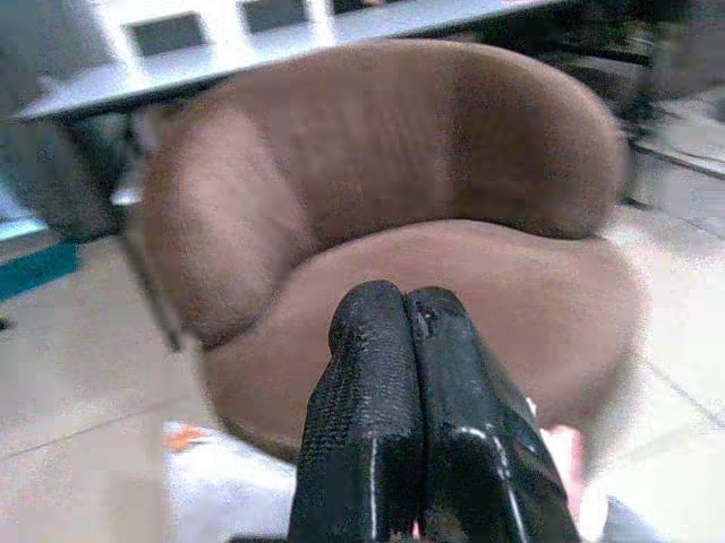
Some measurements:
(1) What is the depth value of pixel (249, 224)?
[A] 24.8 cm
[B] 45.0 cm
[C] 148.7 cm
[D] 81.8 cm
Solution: D
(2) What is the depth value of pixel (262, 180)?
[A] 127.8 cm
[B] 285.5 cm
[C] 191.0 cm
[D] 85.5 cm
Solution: D
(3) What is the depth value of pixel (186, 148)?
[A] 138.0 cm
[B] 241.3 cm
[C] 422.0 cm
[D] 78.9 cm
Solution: D
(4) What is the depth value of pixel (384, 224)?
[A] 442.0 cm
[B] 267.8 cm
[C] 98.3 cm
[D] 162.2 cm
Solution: C
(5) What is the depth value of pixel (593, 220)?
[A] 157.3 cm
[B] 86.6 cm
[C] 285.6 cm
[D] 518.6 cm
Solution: B
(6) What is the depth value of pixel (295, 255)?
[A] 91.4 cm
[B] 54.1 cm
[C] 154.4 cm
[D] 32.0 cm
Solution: A
